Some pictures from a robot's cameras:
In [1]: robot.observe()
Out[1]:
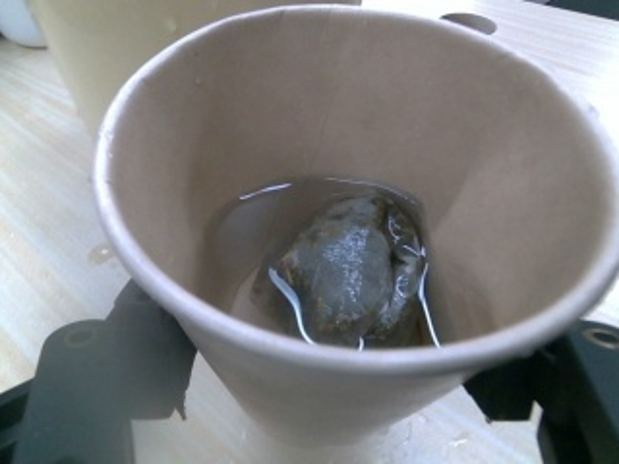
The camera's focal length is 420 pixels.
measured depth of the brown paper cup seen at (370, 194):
125 millimeters
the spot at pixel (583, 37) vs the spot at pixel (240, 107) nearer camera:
The spot at pixel (240, 107)
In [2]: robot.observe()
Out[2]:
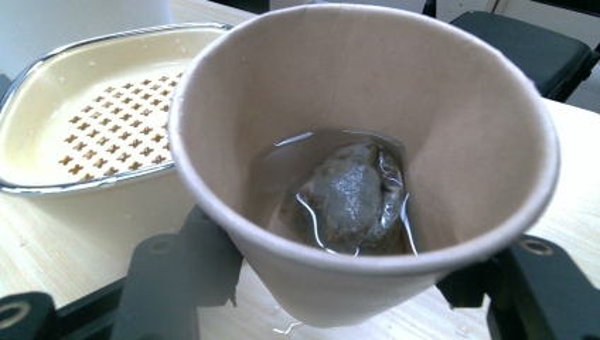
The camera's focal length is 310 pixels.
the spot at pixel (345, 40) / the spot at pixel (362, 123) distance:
36 millimeters
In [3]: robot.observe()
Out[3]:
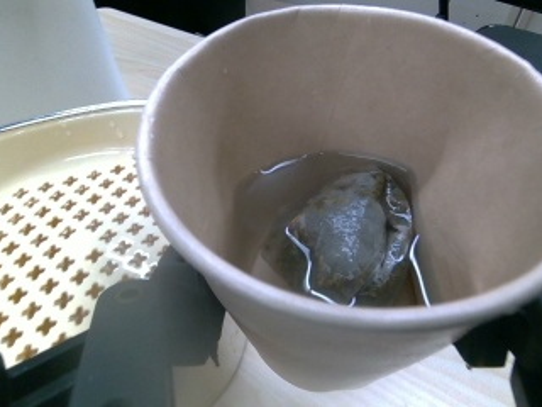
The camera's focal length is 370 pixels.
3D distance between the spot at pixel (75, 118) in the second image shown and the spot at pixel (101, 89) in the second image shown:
29 millimeters
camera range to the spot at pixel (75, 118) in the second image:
197 millimeters
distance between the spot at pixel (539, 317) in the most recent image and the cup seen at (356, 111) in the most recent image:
70 millimeters
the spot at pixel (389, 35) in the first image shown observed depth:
89 millimeters
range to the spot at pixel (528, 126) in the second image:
63 millimeters
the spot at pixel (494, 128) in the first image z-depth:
86 millimeters
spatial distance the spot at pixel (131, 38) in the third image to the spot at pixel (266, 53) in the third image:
541 millimeters
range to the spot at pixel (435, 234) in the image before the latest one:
93 millimeters
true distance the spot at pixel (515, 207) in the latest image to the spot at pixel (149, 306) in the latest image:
73 millimeters
